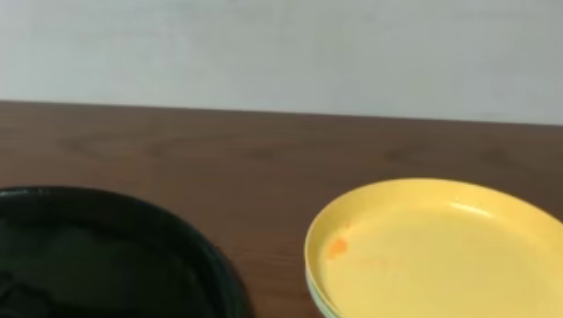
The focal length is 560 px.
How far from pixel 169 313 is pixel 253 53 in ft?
1.102

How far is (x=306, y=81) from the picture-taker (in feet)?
2.012

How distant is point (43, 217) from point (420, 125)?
0.386 metres

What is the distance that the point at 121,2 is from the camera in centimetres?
59.8

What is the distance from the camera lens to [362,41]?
0.586 metres

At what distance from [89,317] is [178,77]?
1.124ft

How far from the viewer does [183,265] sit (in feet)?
1.240

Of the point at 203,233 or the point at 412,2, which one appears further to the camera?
the point at 412,2

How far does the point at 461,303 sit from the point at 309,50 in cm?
33.6

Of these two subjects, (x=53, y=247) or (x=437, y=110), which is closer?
(x=53, y=247)

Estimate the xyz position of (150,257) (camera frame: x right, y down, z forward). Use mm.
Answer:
(-93, 70, 393)

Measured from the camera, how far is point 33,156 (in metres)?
0.553

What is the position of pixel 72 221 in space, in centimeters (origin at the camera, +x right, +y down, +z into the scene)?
(-16.2, 4.9, 43.1)

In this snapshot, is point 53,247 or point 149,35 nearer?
point 53,247

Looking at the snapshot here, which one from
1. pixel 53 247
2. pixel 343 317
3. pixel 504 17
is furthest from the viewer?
pixel 504 17

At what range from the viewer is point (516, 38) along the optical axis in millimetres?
566

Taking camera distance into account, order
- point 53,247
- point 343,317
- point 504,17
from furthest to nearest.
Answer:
point 504,17 → point 53,247 → point 343,317

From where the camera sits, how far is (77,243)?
1.350 feet

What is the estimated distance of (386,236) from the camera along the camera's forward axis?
39.6cm

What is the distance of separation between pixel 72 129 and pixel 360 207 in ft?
1.164

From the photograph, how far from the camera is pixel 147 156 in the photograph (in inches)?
21.57

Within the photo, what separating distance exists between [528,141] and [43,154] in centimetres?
49.1

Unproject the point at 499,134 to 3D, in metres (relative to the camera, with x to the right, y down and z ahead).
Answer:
(0.230, -0.026, 0.581)
